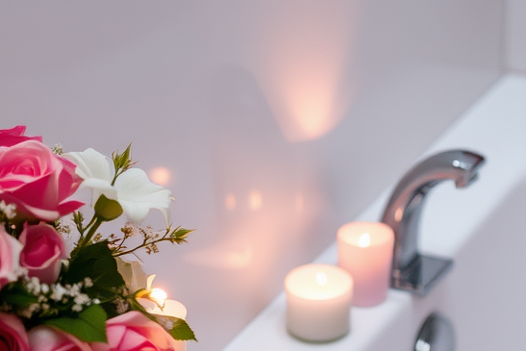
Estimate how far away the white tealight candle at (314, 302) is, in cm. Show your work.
Edges: (317, 263), (317, 341)
True span ≈ 8.6 cm
Apparent span = 341 − 263 = 78 px
Focal length ≈ 1370 px
Distance = focal length × true span ÷ apparent span = 1370 × 8.6 ÷ 78 = 151.1 cm
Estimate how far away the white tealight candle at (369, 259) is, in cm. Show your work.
Edges: (365, 221), (365, 307)
True span ≈ 9.8 cm
Apparent span = 307 − 221 = 86 px
Distance = focal length × true span ÷ apparent span = 1370 × 9.8 ÷ 86 = 156.1 cm
